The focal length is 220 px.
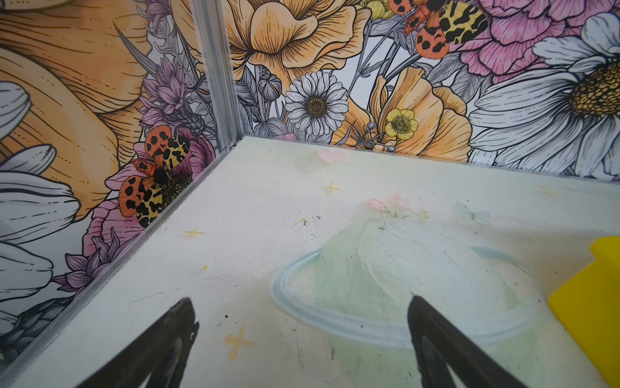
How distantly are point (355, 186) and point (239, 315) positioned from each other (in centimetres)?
23.0

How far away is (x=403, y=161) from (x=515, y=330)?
259 mm

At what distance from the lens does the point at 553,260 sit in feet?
0.804

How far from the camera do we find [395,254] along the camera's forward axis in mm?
248

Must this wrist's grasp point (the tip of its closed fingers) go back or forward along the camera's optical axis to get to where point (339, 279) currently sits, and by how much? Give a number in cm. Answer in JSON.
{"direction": "forward", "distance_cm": 13.2}

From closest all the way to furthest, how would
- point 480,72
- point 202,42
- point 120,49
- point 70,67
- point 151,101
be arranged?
point 70,67 → point 120,49 → point 151,101 → point 480,72 → point 202,42

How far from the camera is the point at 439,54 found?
34.5 cm

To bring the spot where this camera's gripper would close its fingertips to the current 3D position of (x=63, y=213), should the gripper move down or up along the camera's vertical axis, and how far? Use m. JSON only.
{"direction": "up", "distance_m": 0.025}

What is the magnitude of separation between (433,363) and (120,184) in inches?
14.21

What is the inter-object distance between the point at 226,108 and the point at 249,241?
31.4 centimetres

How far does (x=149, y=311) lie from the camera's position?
0.202 metres

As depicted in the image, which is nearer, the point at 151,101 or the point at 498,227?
the point at 498,227

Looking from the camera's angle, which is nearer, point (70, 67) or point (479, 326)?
point (479, 326)

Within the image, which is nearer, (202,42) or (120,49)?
(120,49)

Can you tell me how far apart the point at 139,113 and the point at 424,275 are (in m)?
0.402

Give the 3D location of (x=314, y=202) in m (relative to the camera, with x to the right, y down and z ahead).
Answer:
(0.015, 0.020, 0.318)

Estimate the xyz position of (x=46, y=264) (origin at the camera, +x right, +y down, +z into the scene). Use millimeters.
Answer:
(-264, 74, 222)

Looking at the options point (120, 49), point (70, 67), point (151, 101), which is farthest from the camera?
point (151, 101)

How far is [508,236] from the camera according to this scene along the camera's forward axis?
0.270 metres

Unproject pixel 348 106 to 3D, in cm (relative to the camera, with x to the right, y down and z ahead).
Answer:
(8.9, -15.0, 42.8)

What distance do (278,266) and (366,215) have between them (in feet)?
0.448

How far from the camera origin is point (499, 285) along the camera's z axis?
0.221 m

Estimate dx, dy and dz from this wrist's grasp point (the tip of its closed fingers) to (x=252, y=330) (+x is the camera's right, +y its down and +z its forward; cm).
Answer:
(-4.4, 6.6, 9.7)

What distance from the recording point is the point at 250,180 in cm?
35.6

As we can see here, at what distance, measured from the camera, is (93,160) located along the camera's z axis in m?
0.250

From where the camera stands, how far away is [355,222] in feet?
0.944

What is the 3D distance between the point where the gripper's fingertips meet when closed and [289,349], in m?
0.115
